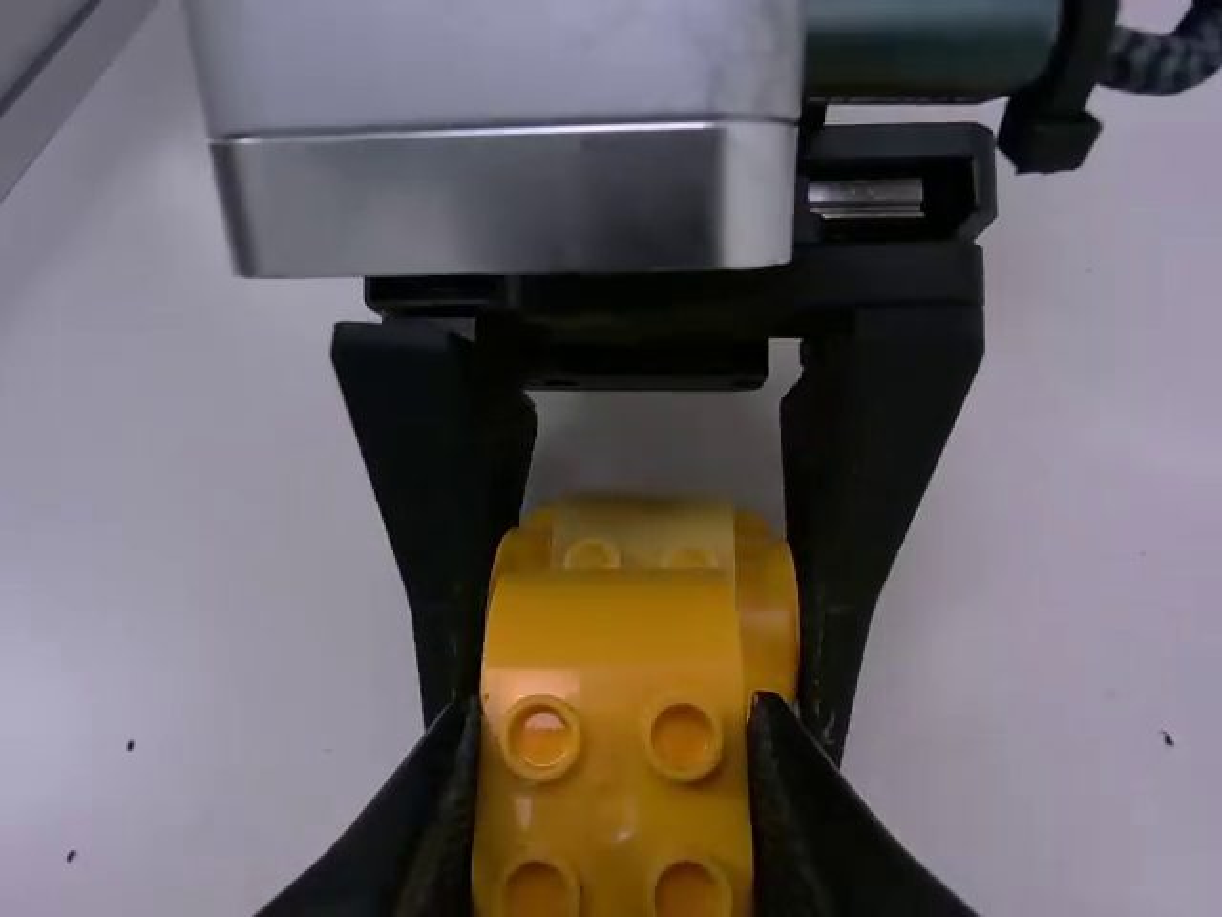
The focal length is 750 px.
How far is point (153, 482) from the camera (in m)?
0.19
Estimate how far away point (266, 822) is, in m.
0.14
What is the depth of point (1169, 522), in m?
0.17
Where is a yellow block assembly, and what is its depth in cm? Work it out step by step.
Position in the image: (642, 616)
Edges: (483, 703), (746, 716)
Apparent size = √((746 - 483)² + (716 - 703)²) = 263 px
Real size ≈ 3.1 cm
Distance from the camera = focal length × real size / apparent size = 750 × 3.1 / 263 = 8.8 cm
